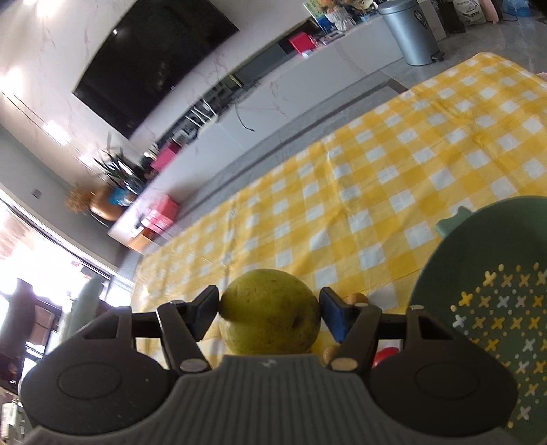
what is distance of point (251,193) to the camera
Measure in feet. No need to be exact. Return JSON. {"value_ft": 2}
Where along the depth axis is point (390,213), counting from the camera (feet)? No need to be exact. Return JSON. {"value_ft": 1}
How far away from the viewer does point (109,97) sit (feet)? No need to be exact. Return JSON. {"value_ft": 5}
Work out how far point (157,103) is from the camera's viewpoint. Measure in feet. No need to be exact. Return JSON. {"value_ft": 5}
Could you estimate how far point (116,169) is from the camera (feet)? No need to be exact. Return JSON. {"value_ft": 6}
